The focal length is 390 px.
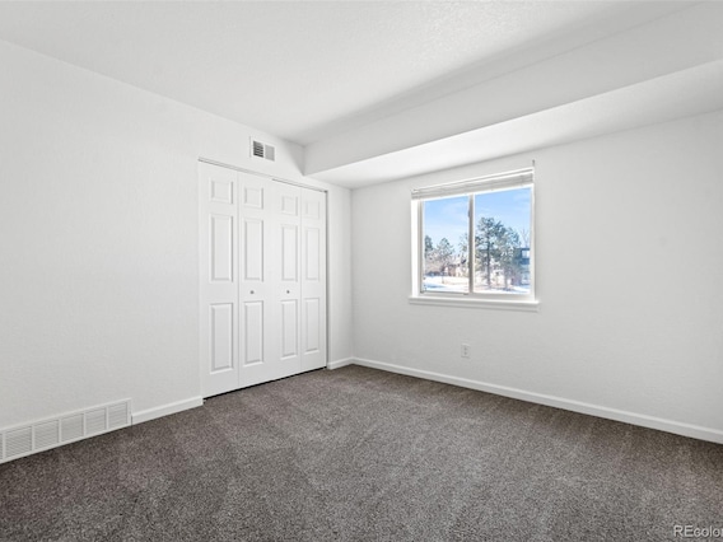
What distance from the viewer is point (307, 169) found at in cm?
426

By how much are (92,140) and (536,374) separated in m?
4.00

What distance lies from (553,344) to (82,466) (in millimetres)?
3530

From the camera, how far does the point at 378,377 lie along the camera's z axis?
428 centimetres

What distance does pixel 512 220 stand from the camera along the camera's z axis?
12.3 ft

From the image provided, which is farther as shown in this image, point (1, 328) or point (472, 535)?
point (1, 328)

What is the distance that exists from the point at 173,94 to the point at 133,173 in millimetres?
724

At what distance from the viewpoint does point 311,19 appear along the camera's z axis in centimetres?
221

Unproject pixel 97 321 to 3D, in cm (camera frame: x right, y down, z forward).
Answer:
(-190, 36, 271)

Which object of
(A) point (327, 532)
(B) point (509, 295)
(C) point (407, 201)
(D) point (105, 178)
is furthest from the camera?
(C) point (407, 201)

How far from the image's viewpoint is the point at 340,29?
230cm

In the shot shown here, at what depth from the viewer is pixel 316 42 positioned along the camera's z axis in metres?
2.42

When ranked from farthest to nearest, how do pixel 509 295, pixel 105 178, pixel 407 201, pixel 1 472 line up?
pixel 407 201
pixel 509 295
pixel 105 178
pixel 1 472

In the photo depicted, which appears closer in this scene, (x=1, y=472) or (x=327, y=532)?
(x=327, y=532)

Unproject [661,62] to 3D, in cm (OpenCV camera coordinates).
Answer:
(166, -116, 221)

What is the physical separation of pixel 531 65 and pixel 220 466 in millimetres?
3254

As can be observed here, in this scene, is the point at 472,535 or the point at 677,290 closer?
the point at 472,535

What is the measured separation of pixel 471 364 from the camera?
3.87 meters

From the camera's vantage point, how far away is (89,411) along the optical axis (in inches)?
104

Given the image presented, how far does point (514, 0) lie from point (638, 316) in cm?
235

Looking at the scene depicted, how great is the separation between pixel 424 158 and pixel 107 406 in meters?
3.29

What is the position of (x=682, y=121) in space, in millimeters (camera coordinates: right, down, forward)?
(2251, -1050, 2791)

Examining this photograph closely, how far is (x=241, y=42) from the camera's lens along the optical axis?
240cm
